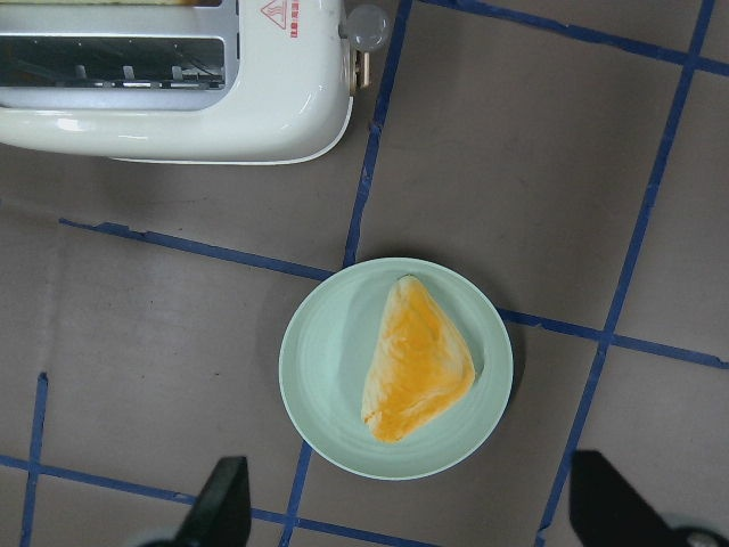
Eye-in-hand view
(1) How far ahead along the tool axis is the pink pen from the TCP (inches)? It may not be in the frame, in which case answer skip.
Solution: skip
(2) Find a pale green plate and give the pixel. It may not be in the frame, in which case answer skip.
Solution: column 330, row 376
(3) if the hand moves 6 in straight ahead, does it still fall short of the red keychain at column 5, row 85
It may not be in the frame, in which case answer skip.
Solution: skip
